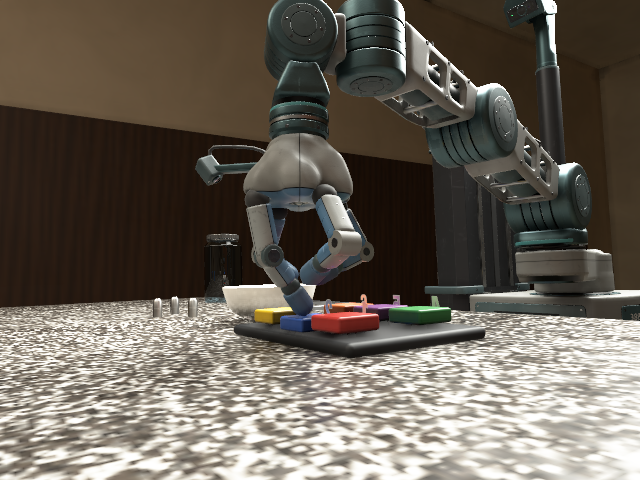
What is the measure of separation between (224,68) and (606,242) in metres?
4.471

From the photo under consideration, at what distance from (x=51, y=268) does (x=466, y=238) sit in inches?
80.22

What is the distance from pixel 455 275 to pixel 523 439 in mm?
895

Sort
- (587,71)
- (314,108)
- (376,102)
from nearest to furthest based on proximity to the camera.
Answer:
(314,108)
(376,102)
(587,71)

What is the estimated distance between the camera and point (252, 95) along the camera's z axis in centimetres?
303.8

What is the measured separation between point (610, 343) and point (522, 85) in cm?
481.4

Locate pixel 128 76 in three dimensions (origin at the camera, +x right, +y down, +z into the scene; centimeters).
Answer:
(-103.9, -88.7, 263.4)

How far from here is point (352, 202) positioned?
332.8cm

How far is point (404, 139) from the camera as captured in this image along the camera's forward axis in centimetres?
372.6

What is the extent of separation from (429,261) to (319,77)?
3345mm

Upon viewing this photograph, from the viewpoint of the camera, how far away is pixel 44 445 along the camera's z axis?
191 mm

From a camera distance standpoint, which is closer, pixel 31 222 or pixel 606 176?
pixel 31 222

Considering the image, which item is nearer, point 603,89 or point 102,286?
point 102,286

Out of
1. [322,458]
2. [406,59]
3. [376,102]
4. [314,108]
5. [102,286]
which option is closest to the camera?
[322,458]

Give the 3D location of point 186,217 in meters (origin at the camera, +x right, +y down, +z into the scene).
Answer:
(-0.739, -0.124, 2.687)

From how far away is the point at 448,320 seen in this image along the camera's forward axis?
463 mm

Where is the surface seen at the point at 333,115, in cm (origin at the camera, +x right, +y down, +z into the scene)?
(9.4, -86.5, 337.2)

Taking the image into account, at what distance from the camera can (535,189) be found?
744mm

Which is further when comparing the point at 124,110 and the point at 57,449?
the point at 124,110

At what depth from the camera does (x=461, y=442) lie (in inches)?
7.08

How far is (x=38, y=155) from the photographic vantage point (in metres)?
2.318

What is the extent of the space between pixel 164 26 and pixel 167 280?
4.736ft

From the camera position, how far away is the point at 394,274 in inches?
137.17
